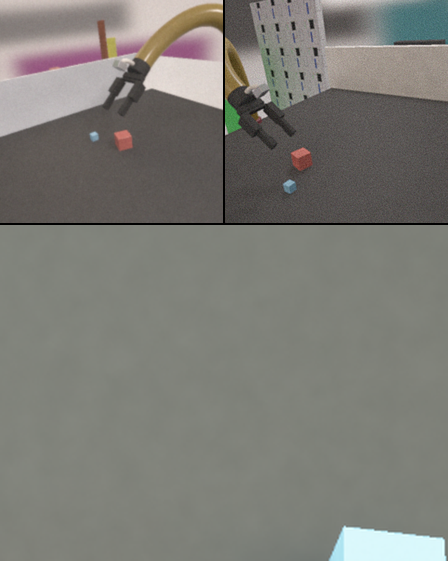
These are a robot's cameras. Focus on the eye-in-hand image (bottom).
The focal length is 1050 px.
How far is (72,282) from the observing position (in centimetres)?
30.8

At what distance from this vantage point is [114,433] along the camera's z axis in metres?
0.28

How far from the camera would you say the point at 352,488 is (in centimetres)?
28.0

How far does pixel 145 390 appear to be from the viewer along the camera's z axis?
29.0 centimetres

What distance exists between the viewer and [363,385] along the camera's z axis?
29.7 centimetres

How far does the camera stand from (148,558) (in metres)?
0.26

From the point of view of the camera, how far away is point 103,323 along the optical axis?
0.30 meters

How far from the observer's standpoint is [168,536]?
26.7cm
